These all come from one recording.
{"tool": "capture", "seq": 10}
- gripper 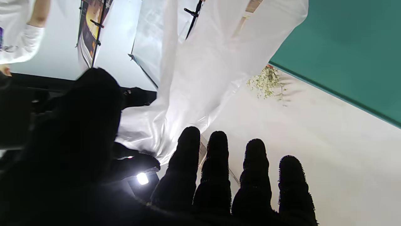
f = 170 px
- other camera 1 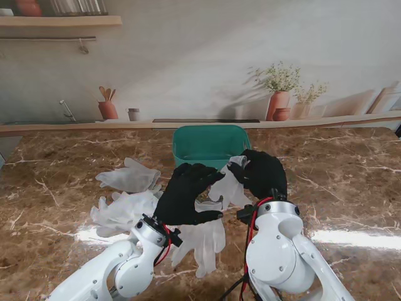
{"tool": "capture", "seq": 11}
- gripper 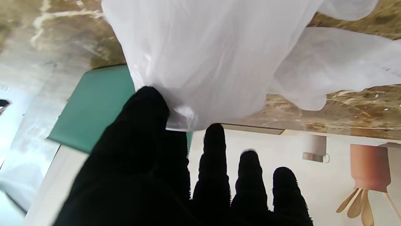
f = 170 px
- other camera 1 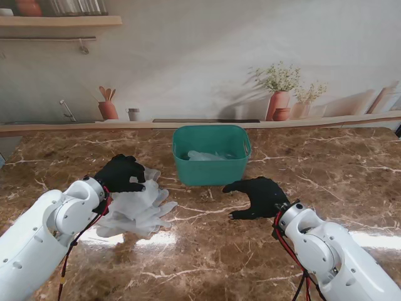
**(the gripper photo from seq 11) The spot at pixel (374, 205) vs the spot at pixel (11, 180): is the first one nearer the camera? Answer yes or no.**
Yes.

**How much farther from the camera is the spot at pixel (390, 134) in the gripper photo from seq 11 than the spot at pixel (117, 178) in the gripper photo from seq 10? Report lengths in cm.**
15.1 centimeters.

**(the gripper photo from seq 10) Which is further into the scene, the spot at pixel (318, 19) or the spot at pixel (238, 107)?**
The spot at pixel (238, 107).

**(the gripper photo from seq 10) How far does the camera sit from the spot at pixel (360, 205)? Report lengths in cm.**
Approximately 45.4 centimeters.

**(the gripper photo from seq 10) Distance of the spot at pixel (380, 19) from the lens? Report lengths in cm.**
Approximately 16.8 centimeters.

